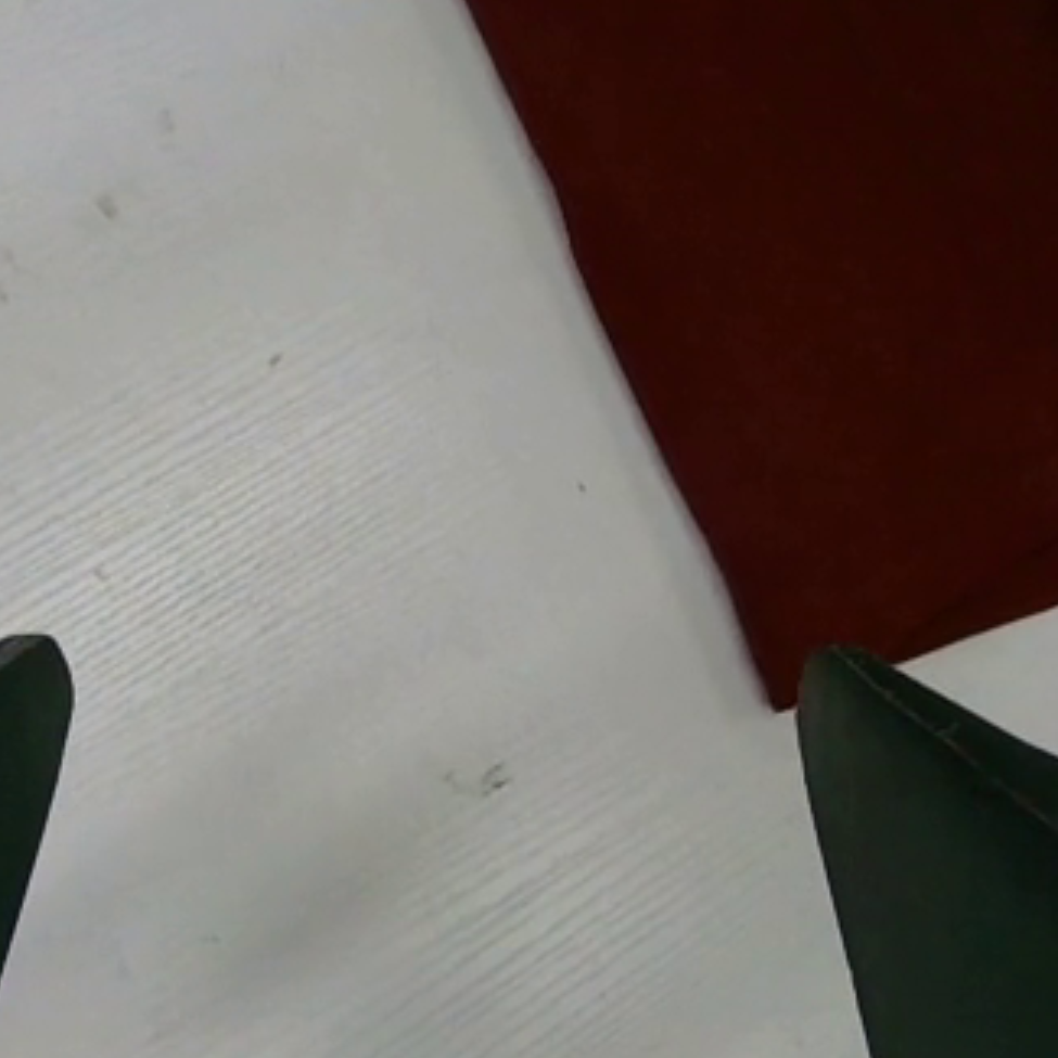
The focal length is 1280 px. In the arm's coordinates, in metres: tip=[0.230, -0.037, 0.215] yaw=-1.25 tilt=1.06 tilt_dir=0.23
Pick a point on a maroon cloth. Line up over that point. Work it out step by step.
Maroon cloth: pixel (994, 284)
Where the gripper would land: (342, 708)
Error right in the picture ≈ 0.194 m
Error up in the picture ≈ 0.130 m
Picture right, in the arm's axes = (cos(yaw), sin(yaw)) = (cos(-1.25), sin(-1.25)) = (0.315, -0.949)
Picture up, in the arm's axes = (-sin(yaw), cos(yaw)) = (0.949, 0.315)
Move = error right × picture right + error up × picture up = 0.194 × (0.315, -0.949) + 0.130 × (0.949, 0.315) = (0.184, -0.143) m
Target = tip + move = (0.230, -0.037) + (0.184, -0.143) = (0.414, -0.180) m
Length of the move = √(0.184² + (-0.143)²) = 0.233 m
Lined up before the move (within 0.02 m)? 0.233 ≥ 0.02, so no
